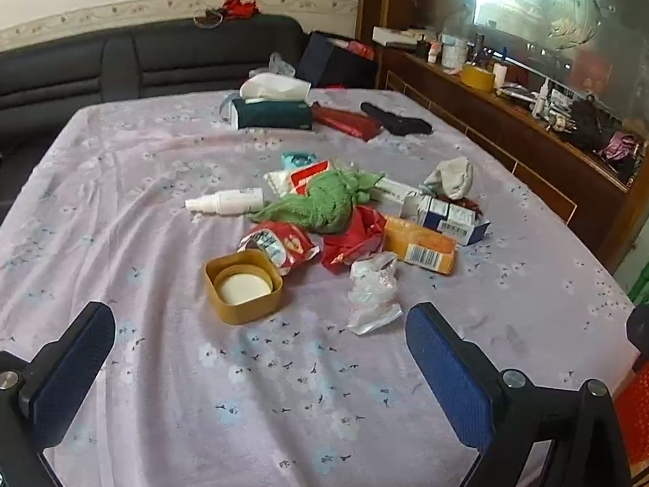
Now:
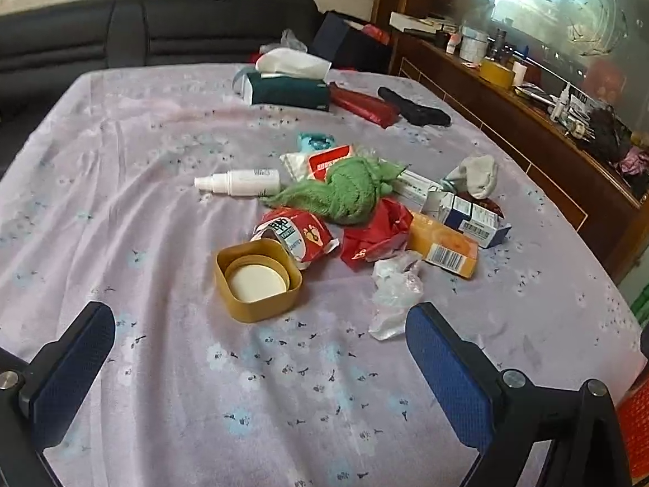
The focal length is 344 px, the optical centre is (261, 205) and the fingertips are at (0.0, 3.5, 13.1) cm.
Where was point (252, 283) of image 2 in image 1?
[239, 289]
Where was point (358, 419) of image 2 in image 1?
[339, 406]
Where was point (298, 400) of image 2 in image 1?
[283, 391]
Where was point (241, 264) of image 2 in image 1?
[229, 274]
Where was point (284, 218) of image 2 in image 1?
[266, 230]
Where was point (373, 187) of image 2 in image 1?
[348, 197]
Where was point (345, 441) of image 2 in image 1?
[328, 427]
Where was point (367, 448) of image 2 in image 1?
[349, 432]
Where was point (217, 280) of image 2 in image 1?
[207, 289]
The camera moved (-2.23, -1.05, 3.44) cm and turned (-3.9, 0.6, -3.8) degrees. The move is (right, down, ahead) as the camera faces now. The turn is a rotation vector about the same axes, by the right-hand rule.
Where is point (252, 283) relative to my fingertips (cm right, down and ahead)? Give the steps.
Same point in image 1: (239, 289)
Lens distortion: too large to triangulate
Depth: about 30.8 cm
Right of the camera: about -0.8 cm
Down from the camera: about 7.2 cm
Offset = (right, down, depth) - fingertips = (-0.8, 7.2, 30.8) - (0.0, 3.5, 13.1) = (-0.8, 3.7, 17.7) cm
Is that point where the fingertips would close? no
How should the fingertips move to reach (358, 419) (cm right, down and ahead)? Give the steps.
Same point in image 1: (339, 406)
Lens distortion: too large to triangulate
Depth: about 21.4 cm
Right of the camera: about 7.2 cm
Down from the camera: about 16.0 cm
Offset = (right, down, depth) - fingertips = (7.2, 16.0, 21.4) - (0.0, 3.5, 13.1) = (7.2, 12.5, 8.3) cm
Is that point where the fingertips would close? no
